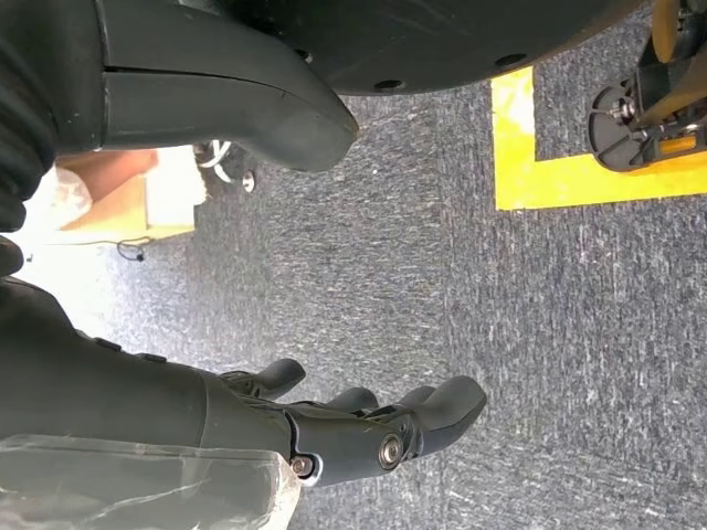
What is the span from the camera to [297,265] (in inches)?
44.92

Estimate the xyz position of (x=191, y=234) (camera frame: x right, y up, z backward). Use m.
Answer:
(-0.547, 0.103, -1.608)

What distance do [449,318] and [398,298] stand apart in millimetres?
121

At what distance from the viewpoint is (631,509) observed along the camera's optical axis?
60.1 centimetres

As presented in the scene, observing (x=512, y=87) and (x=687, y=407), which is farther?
(x=512, y=87)

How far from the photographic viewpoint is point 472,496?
31.20 inches

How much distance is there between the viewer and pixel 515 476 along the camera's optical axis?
2.388 ft

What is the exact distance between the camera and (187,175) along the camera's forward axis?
57.90 inches

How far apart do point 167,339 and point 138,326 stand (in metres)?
0.351

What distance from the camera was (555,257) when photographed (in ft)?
2.180

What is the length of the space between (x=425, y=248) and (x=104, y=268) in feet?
7.084

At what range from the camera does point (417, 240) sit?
0.855m

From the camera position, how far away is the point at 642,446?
59.0cm

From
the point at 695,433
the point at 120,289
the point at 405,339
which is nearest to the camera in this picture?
the point at 695,433

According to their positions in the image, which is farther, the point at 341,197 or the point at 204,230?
the point at 204,230

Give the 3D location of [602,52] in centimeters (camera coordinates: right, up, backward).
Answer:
(31.5, 26.9, -60.2)

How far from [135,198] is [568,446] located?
127.8 cm

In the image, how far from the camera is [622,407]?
1.987 ft

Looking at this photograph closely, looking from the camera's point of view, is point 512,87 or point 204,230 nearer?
point 512,87

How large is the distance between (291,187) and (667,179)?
31.09 inches

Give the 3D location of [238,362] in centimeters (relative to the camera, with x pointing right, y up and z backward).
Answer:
(-34.2, -29.1, -140.7)

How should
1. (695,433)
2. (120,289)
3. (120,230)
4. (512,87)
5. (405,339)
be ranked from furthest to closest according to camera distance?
(120,289) → (120,230) → (405,339) → (512,87) → (695,433)

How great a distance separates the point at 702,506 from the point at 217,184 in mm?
1324
